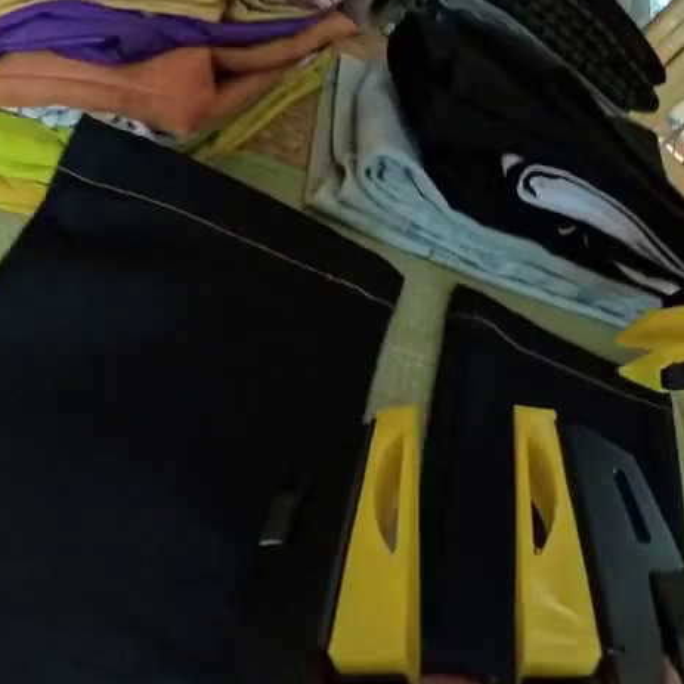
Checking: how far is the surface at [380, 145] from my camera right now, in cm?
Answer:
32cm.
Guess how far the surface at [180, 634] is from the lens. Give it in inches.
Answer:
7in.
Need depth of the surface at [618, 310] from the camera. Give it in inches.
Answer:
16in.
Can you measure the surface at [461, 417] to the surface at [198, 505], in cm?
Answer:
19cm.
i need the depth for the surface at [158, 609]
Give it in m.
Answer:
0.19m.
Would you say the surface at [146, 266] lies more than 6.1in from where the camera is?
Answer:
Yes.
